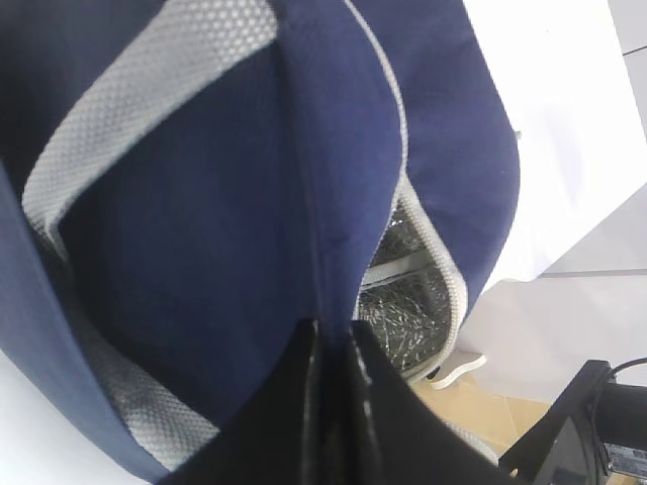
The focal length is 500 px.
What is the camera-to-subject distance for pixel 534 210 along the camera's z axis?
54.8 cm

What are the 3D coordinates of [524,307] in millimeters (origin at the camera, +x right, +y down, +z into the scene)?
(476, 194, 1187)

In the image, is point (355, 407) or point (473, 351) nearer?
point (355, 407)

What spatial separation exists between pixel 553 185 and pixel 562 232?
5.6 cm

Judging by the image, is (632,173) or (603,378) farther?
(632,173)

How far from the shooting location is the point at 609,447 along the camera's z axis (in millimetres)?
550

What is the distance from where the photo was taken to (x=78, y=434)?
0.842ft

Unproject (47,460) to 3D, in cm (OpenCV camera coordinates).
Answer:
(-13.6, 11.5, 24.7)

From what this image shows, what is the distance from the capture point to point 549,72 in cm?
61.1

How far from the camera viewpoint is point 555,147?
596 millimetres

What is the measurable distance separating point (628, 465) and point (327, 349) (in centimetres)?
59.5

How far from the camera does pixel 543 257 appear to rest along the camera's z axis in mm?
544

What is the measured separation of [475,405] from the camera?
150.0 centimetres

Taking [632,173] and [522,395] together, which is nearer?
[632,173]

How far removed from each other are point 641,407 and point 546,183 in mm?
254

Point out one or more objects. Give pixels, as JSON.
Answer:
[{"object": "lunch bag", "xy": [232, 231]}]

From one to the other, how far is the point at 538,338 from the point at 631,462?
0.70m

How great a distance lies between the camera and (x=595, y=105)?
2.229 ft
